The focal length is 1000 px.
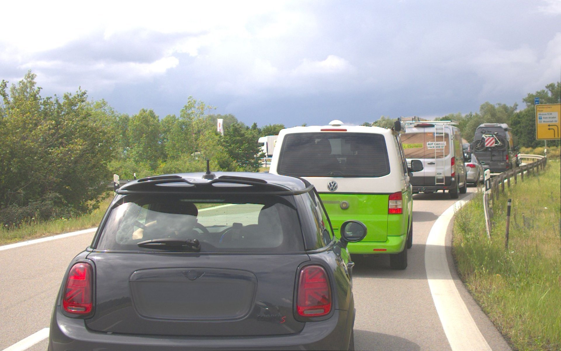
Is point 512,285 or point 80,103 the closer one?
point 512,285

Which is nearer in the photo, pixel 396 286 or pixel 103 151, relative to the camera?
pixel 396 286

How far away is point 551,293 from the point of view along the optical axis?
1081 centimetres

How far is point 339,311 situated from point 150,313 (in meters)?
0.99

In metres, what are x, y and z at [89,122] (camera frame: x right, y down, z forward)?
(-6.06, -1.57, 32.10)

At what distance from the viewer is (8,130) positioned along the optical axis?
27858 millimetres

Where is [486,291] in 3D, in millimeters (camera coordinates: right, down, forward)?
(2401, 1376, 11590)

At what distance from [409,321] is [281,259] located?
14.2 feet

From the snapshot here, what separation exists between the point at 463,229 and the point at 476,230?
45.6 inches

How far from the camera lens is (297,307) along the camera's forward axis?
17.3 ft

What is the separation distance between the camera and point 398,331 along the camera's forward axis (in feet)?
28.8

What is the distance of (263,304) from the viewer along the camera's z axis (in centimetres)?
498

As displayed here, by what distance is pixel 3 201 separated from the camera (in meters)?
30.8

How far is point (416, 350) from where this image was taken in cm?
799

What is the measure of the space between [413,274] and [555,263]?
87.6 inches

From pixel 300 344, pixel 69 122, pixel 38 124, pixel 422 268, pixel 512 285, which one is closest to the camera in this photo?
pixel 300 344

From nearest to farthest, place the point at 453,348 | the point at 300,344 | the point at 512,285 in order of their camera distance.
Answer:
the point at 300,344 < the point at 453,348 < the point at 512,285

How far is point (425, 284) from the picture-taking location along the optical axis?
39.5 ft

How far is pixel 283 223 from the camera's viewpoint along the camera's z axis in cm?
542

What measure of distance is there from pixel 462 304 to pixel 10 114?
68.6 ft

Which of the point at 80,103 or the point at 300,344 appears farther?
the point at 80,103

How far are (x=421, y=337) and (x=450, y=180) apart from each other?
79.1ft

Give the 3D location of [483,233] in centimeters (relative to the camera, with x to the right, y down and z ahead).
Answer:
(368, 111, 1801)
